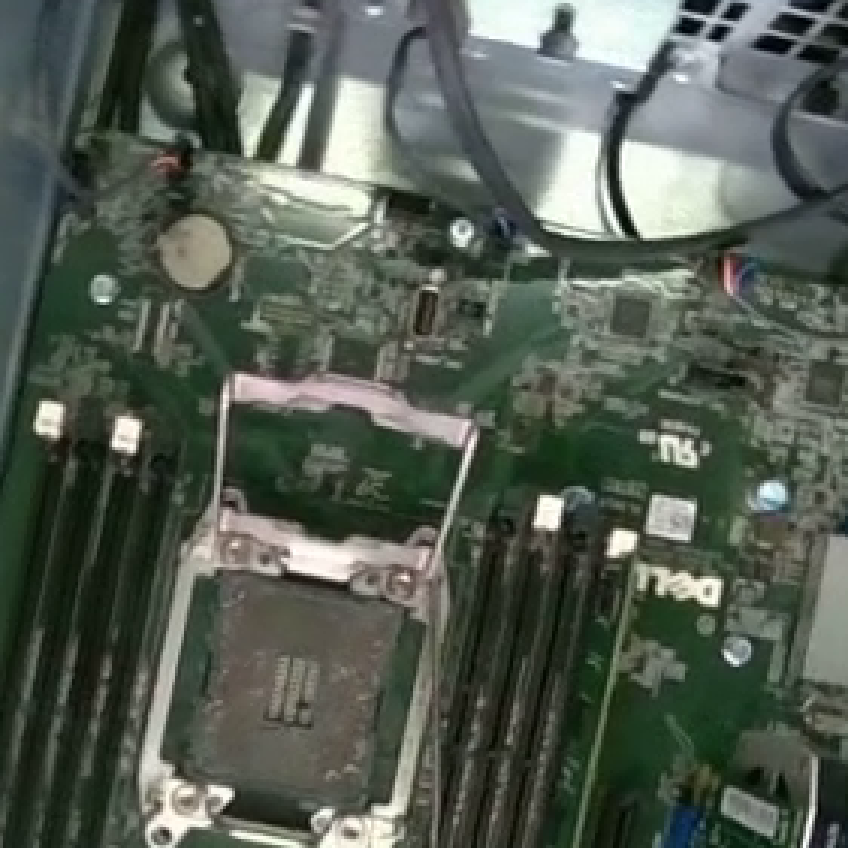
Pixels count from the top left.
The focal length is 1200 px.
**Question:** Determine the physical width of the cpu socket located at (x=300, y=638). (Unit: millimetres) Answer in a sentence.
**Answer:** The estimated width of the cpu socket located at (x=300, y=638) is 74 millimetres.

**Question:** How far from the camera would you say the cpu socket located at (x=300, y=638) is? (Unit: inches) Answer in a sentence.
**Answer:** The distance between the lens and the cpu socket located at (x=300, y=638) is 13.1 inches.

